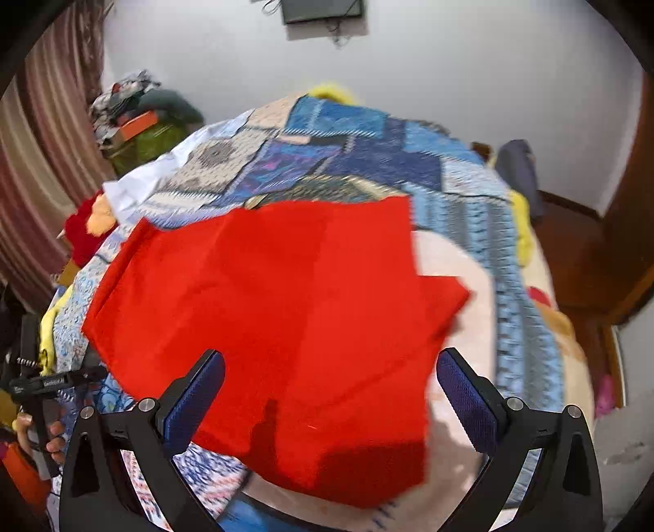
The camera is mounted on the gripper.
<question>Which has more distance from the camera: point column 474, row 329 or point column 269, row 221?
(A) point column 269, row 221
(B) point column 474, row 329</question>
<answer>A</answer>
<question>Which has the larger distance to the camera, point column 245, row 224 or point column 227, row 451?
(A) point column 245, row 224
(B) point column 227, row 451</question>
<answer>A</answer>
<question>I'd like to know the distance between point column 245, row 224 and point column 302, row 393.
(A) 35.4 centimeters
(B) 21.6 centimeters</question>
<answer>B</answer>
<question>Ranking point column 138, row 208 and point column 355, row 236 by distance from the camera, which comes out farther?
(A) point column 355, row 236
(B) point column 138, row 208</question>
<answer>B</answer>
